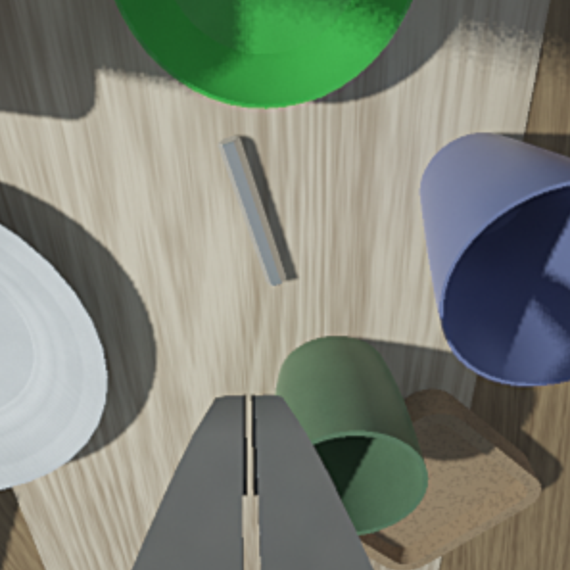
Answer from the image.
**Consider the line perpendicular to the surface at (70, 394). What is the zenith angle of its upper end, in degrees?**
25

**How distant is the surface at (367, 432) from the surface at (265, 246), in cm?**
9

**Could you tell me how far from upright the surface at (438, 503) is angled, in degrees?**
90

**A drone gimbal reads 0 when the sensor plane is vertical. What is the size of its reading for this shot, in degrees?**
59

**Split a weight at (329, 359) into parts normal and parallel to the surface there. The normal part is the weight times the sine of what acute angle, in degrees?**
5

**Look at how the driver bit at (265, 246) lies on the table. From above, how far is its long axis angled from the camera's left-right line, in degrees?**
74

